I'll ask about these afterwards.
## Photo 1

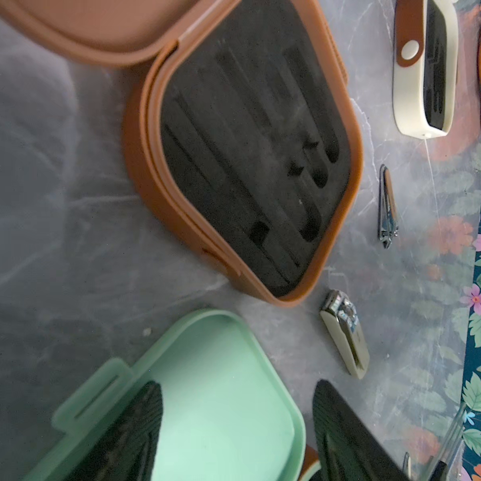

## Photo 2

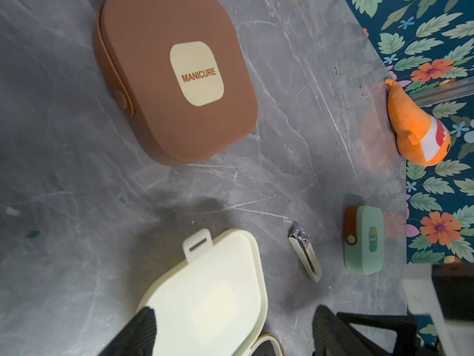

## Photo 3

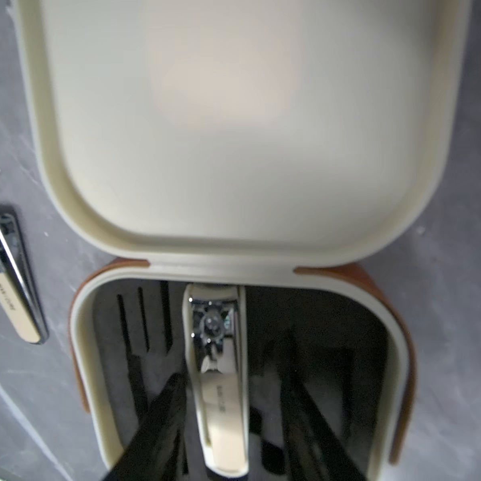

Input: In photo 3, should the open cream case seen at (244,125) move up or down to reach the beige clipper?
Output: down
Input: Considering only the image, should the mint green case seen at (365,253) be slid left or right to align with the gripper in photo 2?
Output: left
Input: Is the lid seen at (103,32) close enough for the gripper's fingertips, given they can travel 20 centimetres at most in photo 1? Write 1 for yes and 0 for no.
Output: 1
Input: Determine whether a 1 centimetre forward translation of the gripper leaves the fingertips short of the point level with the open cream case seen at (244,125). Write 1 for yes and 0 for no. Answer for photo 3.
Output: 1
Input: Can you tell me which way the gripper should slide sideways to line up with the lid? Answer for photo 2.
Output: left
